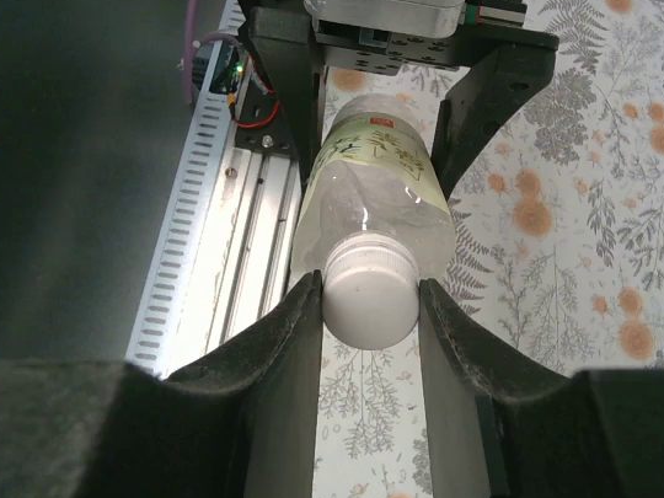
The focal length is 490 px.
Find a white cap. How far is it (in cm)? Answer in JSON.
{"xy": [371, 276], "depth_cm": 13.7}
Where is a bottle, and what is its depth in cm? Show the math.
Position in the image: (374, 226)
Edge pixels: (304, 202), (452, 244)
Size in the image = √((452 - 304)² + (244 - 202)²) = 154 px
Real size ≈ 5.7 cm
Depth = focal length · real size / size in the image = 490 · 5.7 / 154 = 18.1 cm
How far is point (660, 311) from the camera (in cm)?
53.9
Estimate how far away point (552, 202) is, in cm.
56.0
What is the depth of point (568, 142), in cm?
58.9
